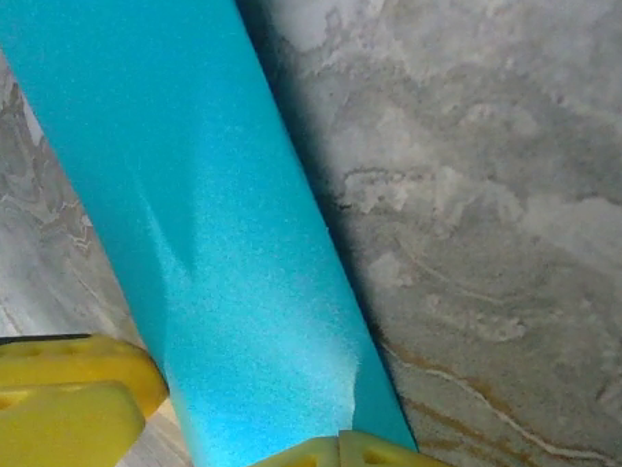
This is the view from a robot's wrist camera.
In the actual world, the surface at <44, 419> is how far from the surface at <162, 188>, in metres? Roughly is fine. 0.06 metres
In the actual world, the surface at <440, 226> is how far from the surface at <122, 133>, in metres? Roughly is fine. 0.08 metres
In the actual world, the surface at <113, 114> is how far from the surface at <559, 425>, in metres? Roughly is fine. 0.10 metres
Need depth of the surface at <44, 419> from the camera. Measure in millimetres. 118 millimetres
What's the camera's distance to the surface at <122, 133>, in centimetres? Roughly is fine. 12 centimetres
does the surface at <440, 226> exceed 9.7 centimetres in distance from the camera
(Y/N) N
